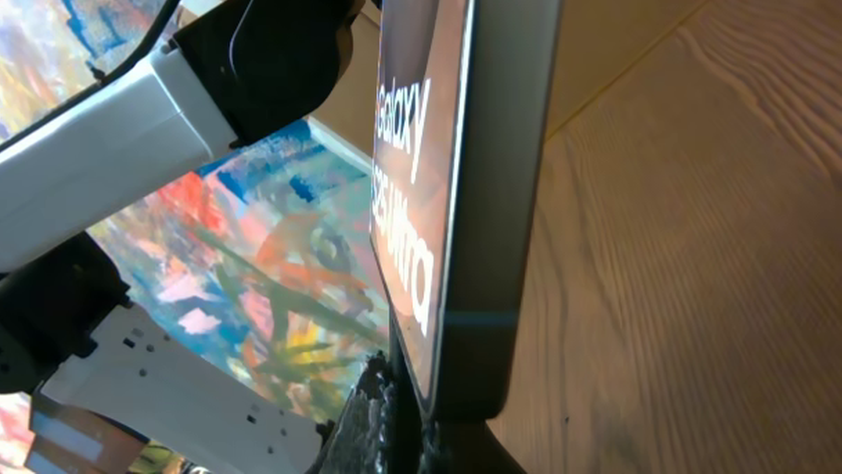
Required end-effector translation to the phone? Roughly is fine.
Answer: Right by 0 inches; up by 3 inches; back by 1 inch.
